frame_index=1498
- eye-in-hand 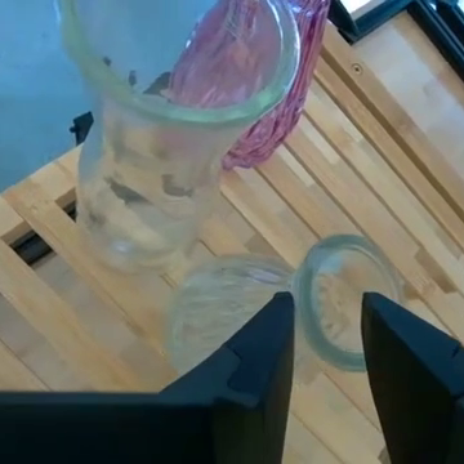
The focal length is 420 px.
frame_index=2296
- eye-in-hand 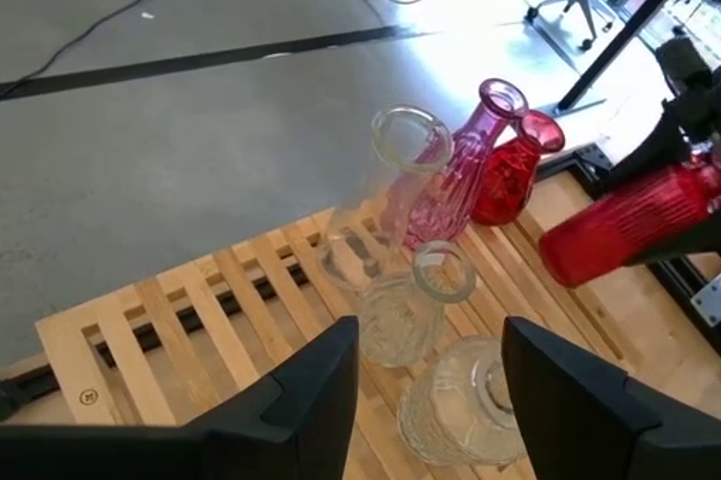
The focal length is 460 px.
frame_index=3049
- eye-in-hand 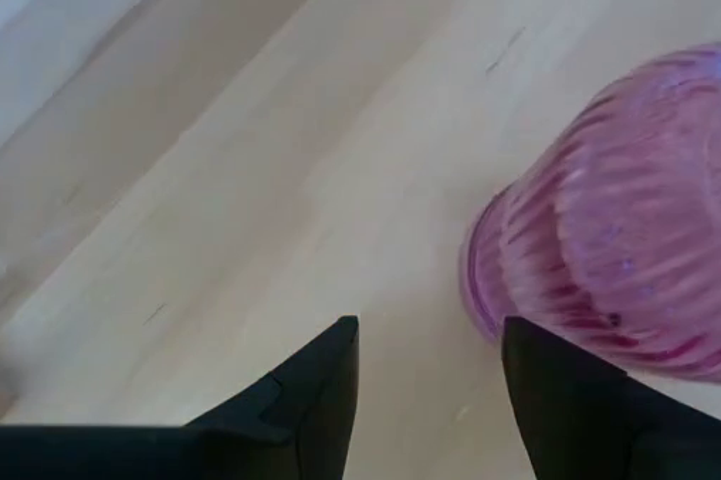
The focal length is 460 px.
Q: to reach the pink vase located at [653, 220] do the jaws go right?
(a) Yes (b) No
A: (a)
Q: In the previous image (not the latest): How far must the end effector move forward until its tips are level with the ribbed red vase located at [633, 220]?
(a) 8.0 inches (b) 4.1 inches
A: (a)
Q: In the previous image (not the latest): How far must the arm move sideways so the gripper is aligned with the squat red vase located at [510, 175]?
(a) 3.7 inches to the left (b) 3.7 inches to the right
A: (b)
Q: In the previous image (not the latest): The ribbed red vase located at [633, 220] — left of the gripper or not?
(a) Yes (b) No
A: (b)
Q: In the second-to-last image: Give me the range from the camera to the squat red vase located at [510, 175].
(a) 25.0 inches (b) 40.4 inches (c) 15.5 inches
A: (c)
